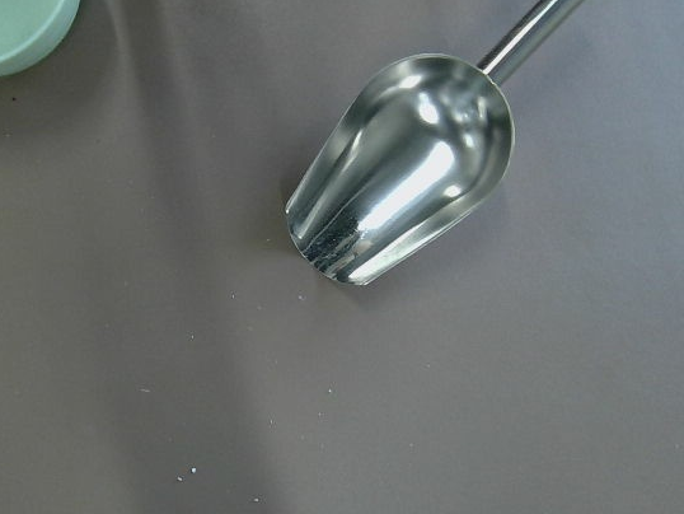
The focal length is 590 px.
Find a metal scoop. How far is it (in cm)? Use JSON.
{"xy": [420, 149], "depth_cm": 35.3}
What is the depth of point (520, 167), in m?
0.376
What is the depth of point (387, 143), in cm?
35.3
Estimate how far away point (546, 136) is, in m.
0.376
